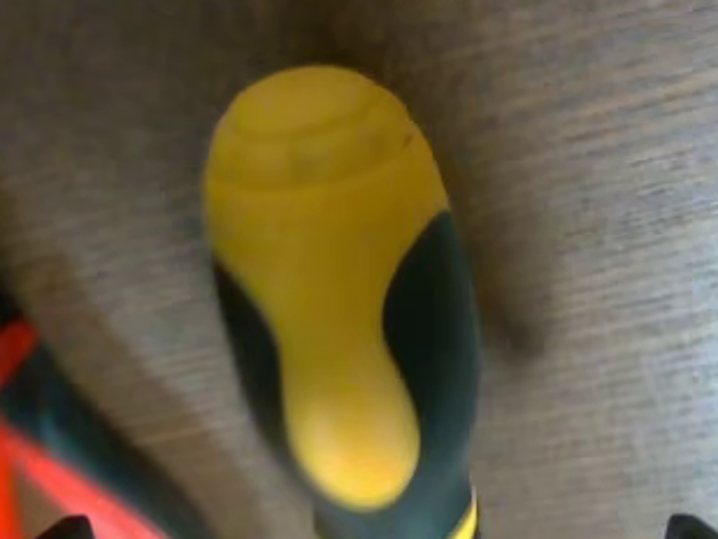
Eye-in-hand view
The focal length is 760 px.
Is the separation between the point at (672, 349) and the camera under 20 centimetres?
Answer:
Yes.
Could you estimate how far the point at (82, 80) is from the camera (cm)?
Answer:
9.8 centimetres.
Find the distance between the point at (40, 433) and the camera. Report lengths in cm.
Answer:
11.4 centimetres.
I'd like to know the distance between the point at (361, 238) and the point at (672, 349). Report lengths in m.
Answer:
0.058 metres.
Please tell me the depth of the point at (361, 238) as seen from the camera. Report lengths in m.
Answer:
0.074 metres.
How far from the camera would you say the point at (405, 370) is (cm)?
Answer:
8.0 centimetres.
